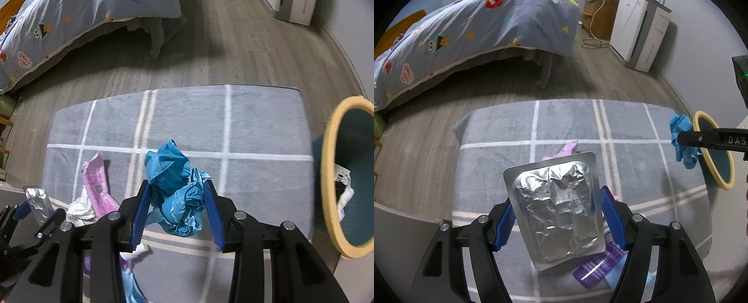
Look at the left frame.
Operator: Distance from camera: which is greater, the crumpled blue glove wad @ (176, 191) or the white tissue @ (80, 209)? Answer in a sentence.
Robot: The white tissue is further.
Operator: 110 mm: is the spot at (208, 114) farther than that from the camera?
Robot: yes
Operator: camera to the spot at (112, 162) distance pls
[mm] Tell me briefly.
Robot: About 241 mm.
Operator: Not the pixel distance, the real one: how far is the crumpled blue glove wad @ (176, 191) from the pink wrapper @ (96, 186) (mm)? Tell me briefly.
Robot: Straight line: 168 mm.
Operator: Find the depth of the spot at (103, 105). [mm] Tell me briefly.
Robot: Roughly 272 mm from the viewpoint.
